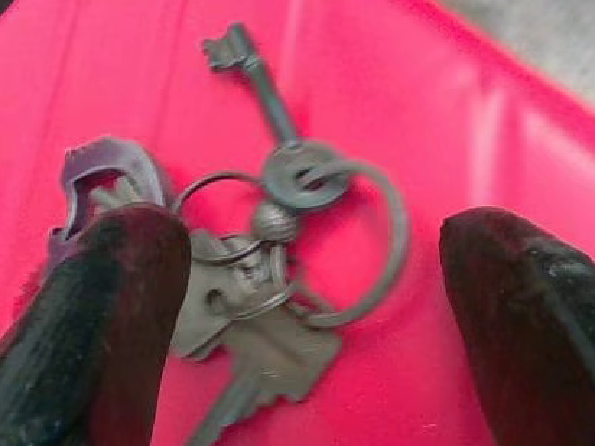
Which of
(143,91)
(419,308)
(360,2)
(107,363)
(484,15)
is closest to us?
(107,363)

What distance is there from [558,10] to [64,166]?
0.584m

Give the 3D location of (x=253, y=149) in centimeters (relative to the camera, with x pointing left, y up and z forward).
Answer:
(1.1, 1.7, 13.7)

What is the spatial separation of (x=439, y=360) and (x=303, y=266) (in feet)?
0.106

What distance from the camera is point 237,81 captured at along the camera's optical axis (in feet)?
0.487

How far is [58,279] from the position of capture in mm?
67

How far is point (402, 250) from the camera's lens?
108 mm

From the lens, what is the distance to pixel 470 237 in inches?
3.53

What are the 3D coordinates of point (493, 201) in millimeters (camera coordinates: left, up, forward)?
(-37, 4, 110)

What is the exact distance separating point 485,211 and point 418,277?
0.064ft

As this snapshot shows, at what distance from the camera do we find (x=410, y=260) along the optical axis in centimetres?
11.0

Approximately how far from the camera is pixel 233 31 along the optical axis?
0.149 meters

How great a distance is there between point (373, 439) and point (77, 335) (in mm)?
64

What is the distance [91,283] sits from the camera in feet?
0.217

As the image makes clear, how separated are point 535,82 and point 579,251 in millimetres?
51

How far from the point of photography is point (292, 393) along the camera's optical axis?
0.360 ft

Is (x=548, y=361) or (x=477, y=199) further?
(x=477, y=199)

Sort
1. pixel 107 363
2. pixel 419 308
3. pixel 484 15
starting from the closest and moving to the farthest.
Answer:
pixel 107 363, pixel 419 308, pixel 484 15

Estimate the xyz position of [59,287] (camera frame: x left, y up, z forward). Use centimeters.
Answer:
(2.7, -0.7, 6.5)

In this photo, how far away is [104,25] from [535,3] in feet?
1.826

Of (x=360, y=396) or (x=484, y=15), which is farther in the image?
(x=484, y=15)

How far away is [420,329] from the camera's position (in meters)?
0.102

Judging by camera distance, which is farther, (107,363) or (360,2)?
(360,2)
